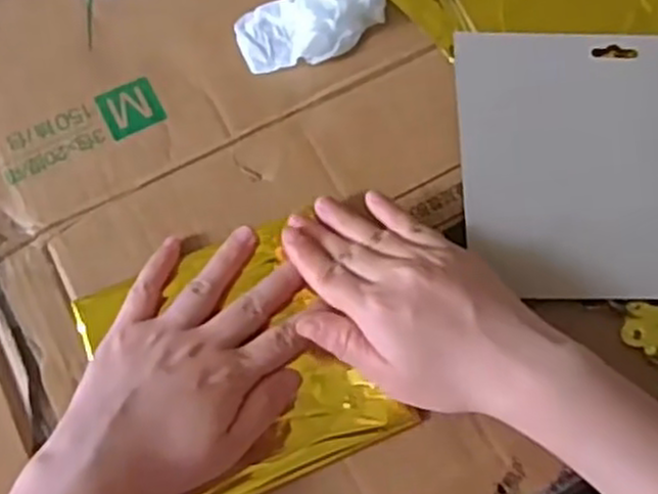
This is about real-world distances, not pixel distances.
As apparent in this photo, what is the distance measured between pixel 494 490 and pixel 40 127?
1.055 feet

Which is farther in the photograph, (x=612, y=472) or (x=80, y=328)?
(x=80, y=328)

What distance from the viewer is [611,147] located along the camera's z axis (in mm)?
467

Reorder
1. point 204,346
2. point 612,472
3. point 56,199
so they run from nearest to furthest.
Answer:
1. point 612,472
2. point 204,346
3. point 56,199

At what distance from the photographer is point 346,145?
18.33 inches

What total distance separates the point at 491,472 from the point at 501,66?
0.761 ft

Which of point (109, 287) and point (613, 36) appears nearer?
point (109, 287)

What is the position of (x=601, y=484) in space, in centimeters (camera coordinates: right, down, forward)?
(12.2, 10.6, 36.8)

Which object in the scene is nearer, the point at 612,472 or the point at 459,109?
the point at 612,472

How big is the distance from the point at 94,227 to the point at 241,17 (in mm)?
157

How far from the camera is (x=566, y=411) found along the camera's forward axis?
0.368 metres

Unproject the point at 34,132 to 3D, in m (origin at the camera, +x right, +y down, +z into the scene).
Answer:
(-0.173, -0.067, 0.467)

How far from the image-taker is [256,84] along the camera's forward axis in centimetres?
47.9

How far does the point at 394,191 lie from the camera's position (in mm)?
458

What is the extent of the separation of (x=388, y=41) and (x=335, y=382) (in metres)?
0.213

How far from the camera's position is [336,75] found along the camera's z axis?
484mm

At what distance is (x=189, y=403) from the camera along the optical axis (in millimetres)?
384

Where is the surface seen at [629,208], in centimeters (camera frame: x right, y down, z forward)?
(17.0, -2.2, 45.7)

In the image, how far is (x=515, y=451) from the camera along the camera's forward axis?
41.6cm

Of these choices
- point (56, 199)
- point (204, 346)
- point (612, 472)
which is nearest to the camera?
point (612, 472)

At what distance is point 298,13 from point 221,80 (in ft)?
0.202

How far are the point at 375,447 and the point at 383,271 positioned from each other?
0.292 ft

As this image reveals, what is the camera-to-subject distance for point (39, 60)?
484 mm
